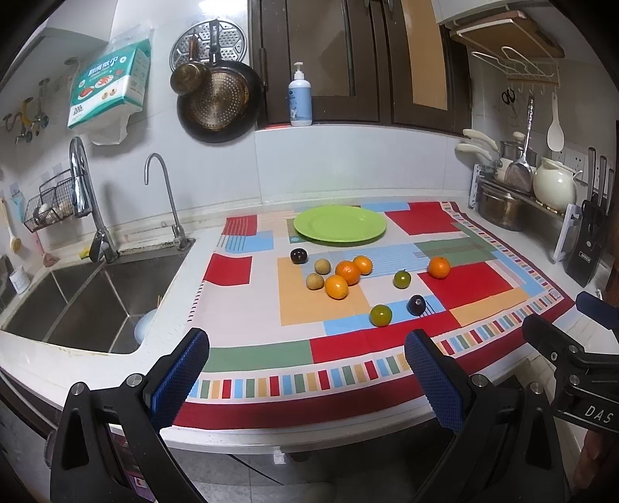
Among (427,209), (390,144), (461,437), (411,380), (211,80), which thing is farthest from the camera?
(427,209)

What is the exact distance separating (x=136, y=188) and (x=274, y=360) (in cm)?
64.3

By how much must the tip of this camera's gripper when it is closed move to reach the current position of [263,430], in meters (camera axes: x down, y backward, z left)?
(0.126, -0.053, 0.041)

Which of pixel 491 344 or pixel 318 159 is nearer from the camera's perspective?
pixel 491 344

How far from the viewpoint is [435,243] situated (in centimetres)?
48.3

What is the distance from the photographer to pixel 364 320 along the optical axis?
1.007 feet

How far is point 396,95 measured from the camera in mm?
565

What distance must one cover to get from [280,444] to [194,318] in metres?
0.209

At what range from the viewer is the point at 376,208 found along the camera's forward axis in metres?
0.653

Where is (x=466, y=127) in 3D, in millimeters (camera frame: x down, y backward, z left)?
(-499, -625, -593)

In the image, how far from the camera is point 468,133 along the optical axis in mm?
525

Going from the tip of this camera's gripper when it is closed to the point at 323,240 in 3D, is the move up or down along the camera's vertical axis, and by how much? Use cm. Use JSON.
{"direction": "up", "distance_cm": 8.0}

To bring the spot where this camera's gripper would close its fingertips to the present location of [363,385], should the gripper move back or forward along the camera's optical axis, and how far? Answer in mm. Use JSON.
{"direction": "forward", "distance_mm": 92}

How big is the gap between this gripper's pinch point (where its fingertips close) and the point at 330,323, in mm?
185

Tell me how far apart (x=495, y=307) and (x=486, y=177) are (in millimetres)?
554

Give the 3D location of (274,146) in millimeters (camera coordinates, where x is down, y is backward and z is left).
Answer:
(-304, -563, 85)

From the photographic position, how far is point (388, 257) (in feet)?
1.450

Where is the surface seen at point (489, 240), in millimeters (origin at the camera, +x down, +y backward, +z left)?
(-60, -488, -484)

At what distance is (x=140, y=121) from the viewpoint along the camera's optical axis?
0.450 metres

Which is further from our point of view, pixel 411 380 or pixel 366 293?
pixel 366 293

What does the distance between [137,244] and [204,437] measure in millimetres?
633

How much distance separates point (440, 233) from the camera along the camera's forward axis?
1.735ft

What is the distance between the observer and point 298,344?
27.9 centimetres

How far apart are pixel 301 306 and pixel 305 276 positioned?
7.3 cm

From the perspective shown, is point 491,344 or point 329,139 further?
point 329,139

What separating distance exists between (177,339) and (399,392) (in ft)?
0.948

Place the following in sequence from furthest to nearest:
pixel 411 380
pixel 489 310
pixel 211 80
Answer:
pixel 211 80 > pixel 489 310 > pixel 411 380
